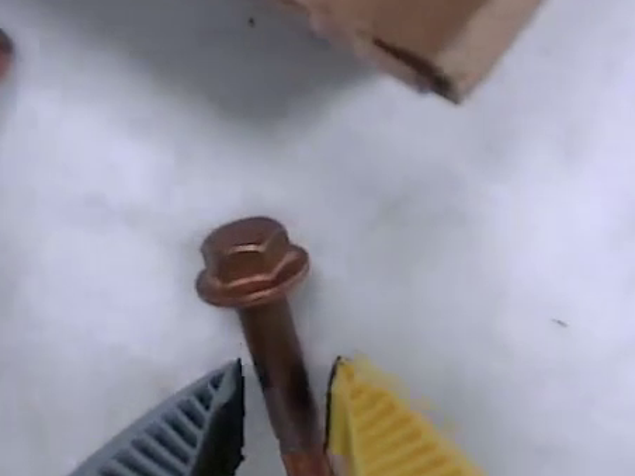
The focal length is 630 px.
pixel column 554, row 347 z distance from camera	12.8 centimetres
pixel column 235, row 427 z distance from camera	11.3 centimetres
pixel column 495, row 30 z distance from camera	6.6 centimetres
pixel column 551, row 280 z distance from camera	12.5 centimetres
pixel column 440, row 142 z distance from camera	11.7 centimetres
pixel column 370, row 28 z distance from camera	7.1 centimetres
